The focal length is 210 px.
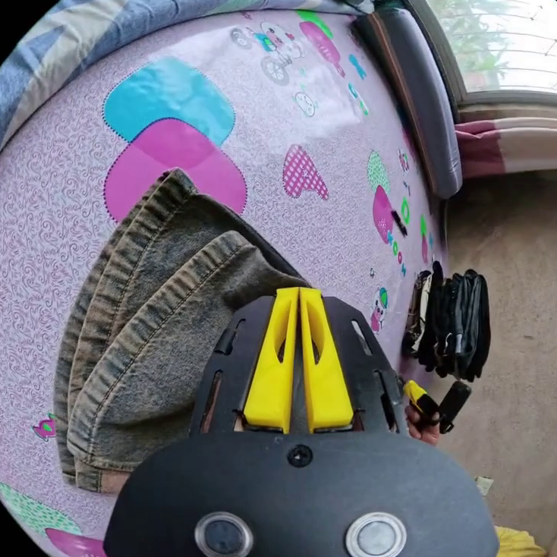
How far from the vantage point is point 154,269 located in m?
0.185

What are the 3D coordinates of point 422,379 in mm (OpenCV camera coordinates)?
(799, 572, 941)

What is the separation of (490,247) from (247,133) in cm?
154.9

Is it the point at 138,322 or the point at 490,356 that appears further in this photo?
the point at 490,356

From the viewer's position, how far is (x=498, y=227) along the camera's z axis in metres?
0.915

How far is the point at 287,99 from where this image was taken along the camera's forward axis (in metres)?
0.285

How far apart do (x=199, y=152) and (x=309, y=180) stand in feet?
0.598

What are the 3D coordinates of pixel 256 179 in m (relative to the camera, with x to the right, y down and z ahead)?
(-0.031, -0.128, 0.263)

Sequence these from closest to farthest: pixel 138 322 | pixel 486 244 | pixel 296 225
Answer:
1. pixel 138 322
2. pixel 296 225
3. pixel 486 244

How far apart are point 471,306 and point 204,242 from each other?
2.703ft

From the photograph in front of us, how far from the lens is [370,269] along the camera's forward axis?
0.483 metres

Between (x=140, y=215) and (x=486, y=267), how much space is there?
157.7 cm

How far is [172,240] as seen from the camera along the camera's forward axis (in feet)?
0.649

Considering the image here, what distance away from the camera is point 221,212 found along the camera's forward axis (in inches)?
8.58

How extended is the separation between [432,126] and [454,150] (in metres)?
0.238

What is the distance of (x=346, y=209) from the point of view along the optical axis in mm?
401

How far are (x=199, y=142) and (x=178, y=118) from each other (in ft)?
0.126

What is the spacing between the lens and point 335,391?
0.066m

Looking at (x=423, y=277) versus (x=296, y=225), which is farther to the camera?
(x=423, y=277)

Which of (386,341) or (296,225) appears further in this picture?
(386,341)

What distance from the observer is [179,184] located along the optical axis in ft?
0.574

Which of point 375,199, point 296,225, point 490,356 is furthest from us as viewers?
point 490,356

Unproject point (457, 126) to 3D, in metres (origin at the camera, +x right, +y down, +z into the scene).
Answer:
(1.038, -0.972, 0.811)
